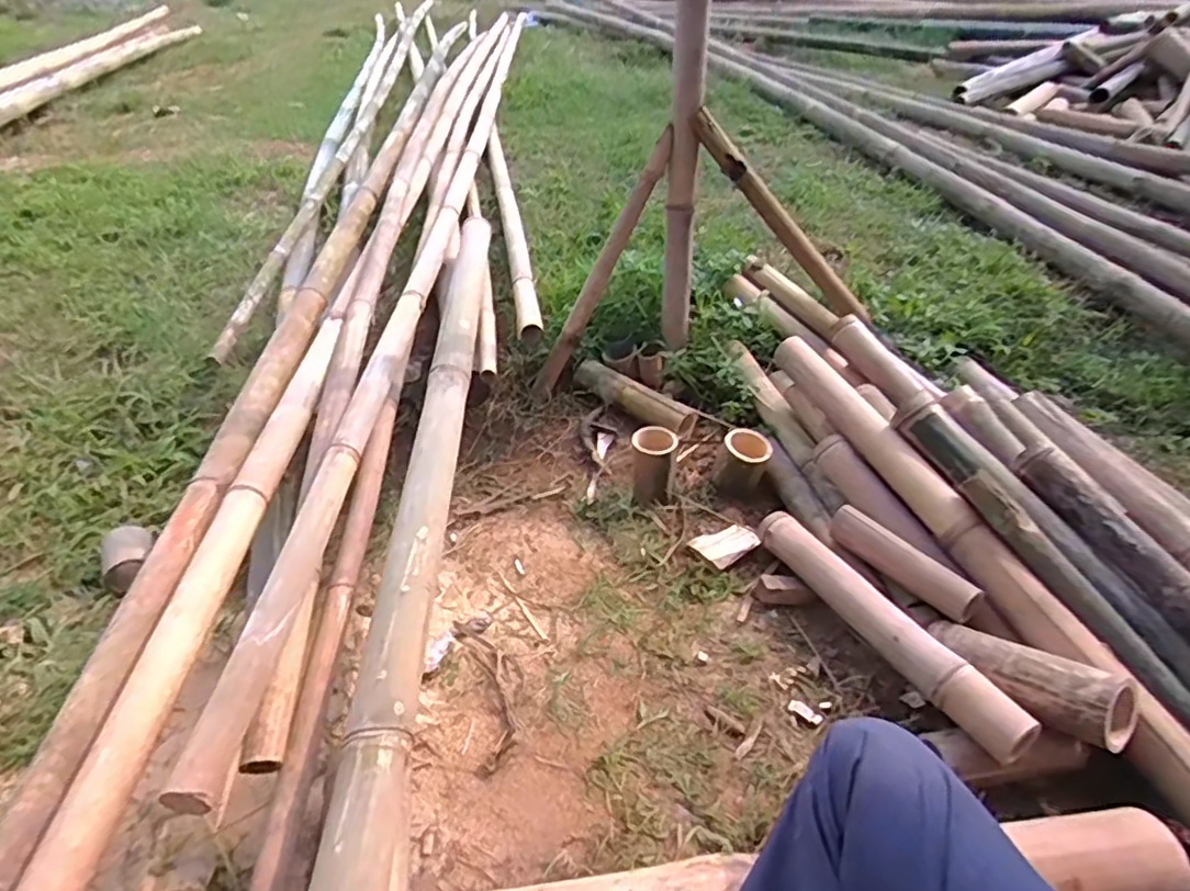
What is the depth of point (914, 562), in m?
0.940
